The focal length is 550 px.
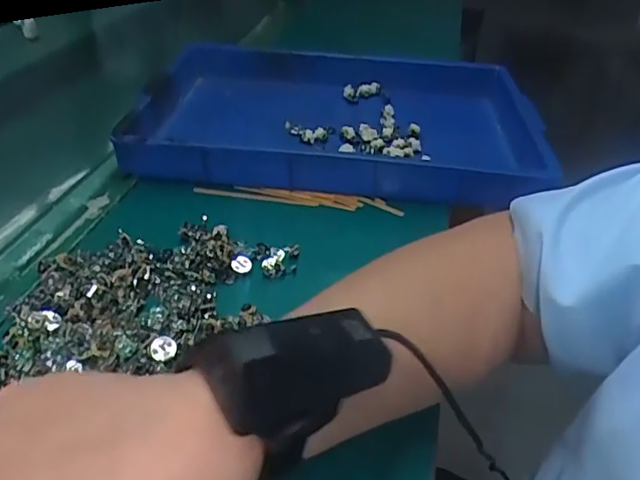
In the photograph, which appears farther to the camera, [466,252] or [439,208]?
[439,208]

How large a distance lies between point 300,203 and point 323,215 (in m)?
0.025

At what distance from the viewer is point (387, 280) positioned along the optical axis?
0.995ft

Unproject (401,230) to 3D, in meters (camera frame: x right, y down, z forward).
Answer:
(0.077, -0.009, 0.516)

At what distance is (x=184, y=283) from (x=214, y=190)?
14.3 centimetres

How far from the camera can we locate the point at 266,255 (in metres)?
0.449

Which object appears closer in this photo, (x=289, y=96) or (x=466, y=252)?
(x=466, y=252)

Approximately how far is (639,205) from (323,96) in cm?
50.6

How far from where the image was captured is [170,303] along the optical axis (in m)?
0.390

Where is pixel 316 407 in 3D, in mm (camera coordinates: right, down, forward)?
(-1, 61, 198)

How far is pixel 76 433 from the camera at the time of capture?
0.205 metres

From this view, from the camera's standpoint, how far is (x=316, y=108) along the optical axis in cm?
70.5

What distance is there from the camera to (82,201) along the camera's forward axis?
0.503 m

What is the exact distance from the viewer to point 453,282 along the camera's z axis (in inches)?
12.01

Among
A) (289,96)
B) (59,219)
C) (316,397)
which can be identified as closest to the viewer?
(316,397)

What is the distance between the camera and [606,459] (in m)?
0.242

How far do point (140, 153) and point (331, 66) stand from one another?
315mm

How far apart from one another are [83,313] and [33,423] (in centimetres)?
17.4

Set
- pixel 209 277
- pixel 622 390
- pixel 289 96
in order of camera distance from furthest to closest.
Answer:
pixel 289 96 > pixel 209 277 > pixel 622 390

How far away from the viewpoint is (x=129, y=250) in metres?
0.428

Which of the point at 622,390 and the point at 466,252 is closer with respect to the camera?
the point at 622,390

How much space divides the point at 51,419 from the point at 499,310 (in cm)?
22.3

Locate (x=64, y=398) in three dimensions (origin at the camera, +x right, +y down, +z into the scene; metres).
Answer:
(-0.103, 0.064, 0.221)
